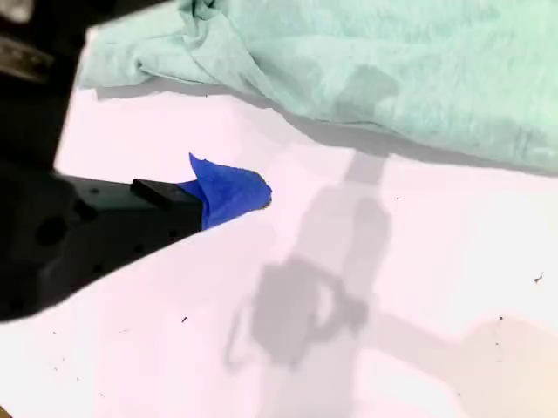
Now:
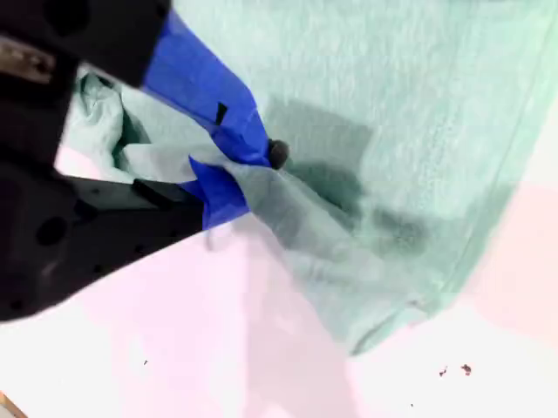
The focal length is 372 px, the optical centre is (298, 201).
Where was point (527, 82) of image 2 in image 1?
out of view
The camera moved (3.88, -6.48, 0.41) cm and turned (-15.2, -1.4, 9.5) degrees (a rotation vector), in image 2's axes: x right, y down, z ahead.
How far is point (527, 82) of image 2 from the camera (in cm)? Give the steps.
Match in image 1: out of view, so can't triangulate
Depth by eye ≈ 9.5 cm
